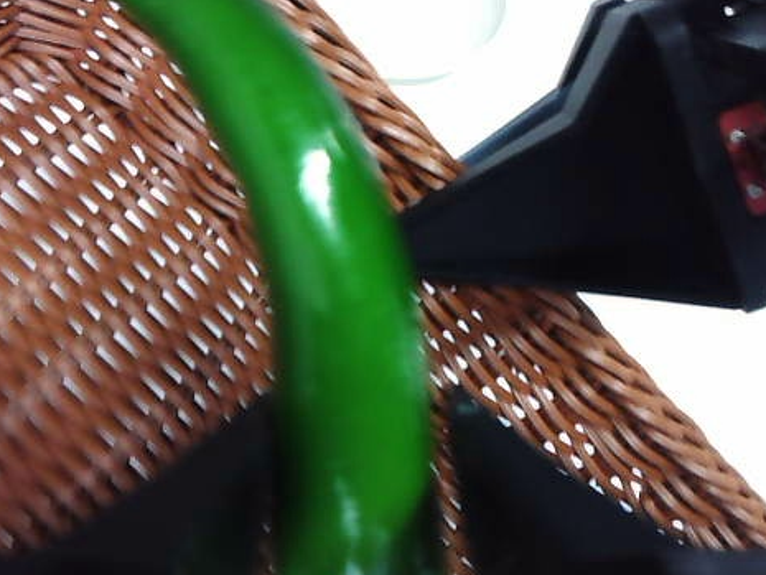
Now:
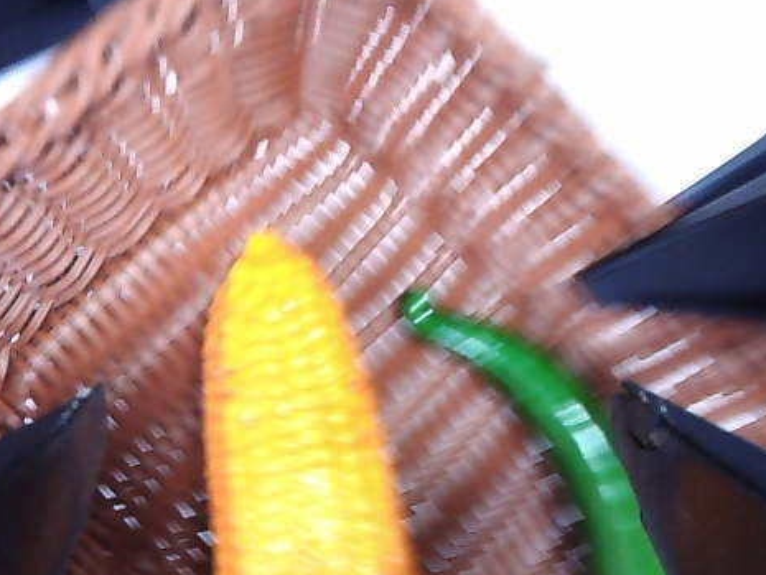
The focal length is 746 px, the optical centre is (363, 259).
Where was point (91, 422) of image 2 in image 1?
on the gripper
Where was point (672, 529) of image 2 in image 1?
on the gripper
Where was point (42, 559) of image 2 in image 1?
on the gripper
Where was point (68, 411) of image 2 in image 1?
on the gripper
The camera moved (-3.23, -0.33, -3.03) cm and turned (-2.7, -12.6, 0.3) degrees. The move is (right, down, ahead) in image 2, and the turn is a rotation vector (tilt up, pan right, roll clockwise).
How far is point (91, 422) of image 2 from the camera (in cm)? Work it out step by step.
In image 1: it moves with the camera, so can't triangulate
Estimated depth: about 10.7 cm
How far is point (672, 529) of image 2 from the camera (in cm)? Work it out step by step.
In image 1: it moves with the camera, so can't triangulate
Estimated depth: about 9.7 cm
